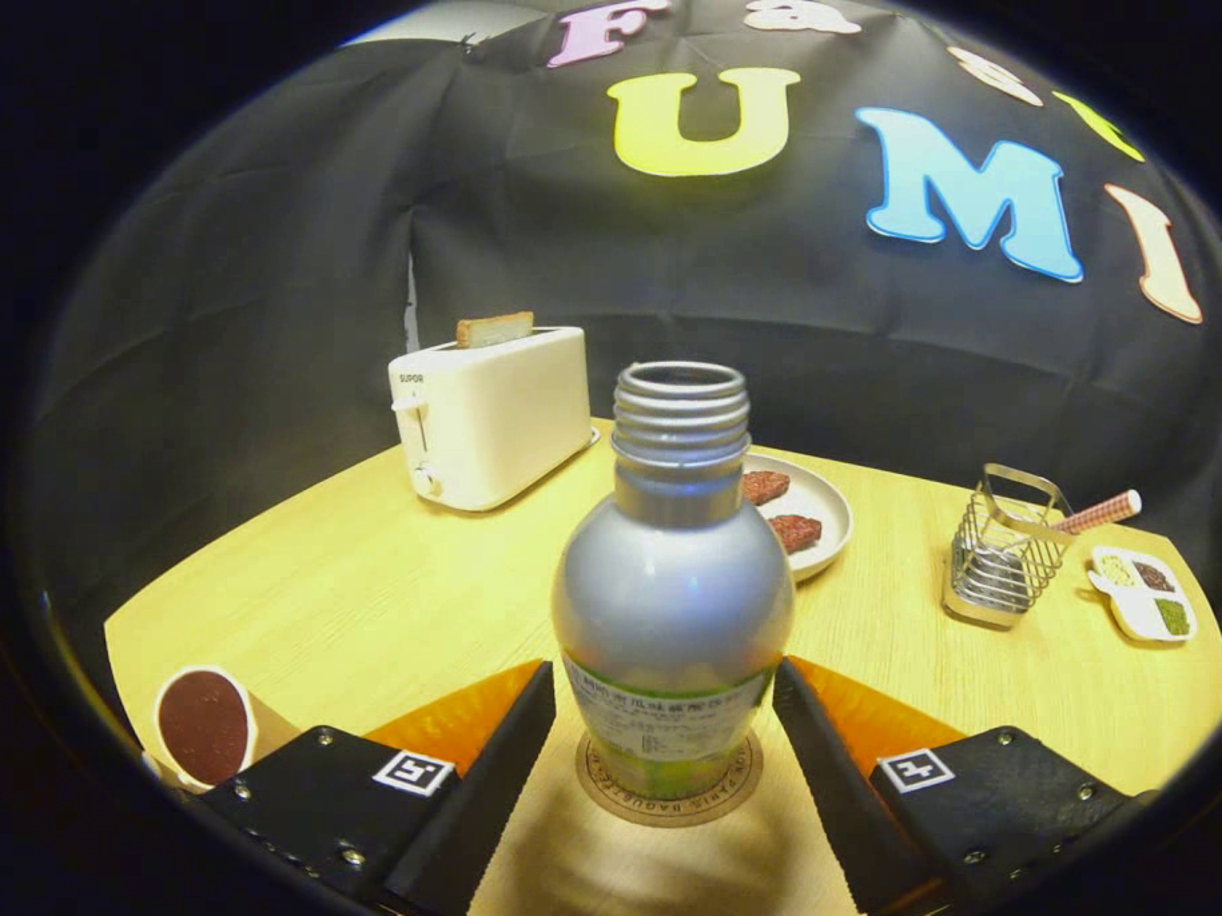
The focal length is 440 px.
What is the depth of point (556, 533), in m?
0.359
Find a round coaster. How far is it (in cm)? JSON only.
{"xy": [671, 811], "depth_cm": 14.2}
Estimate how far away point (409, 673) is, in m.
0.218
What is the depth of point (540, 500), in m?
0.415
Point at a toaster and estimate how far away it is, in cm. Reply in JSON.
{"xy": [494, 414], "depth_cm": 39.4}
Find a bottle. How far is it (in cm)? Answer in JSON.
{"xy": [672, 586], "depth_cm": 9.0}
